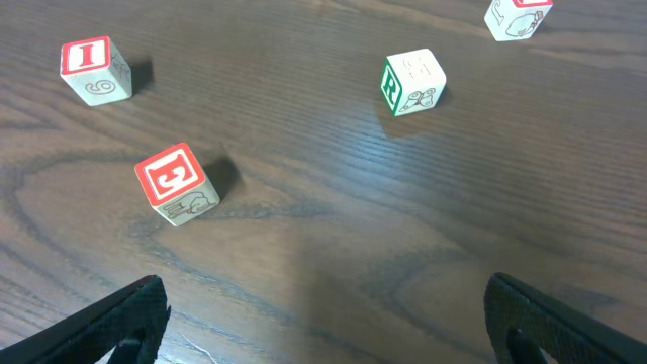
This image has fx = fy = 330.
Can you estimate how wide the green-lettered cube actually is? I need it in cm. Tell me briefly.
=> Something like 4.4cm.
